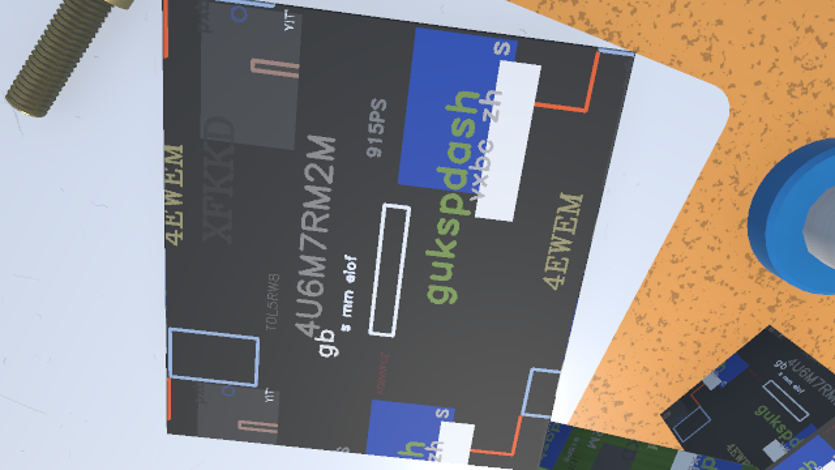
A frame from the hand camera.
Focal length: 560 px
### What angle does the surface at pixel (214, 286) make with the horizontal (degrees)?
around 0°

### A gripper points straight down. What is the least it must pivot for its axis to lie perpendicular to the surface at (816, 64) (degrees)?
around 0°

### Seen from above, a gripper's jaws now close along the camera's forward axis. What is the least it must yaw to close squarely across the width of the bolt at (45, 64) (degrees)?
around 50°

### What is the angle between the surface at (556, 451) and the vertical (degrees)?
around 0°

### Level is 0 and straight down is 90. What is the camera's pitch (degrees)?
around 72°

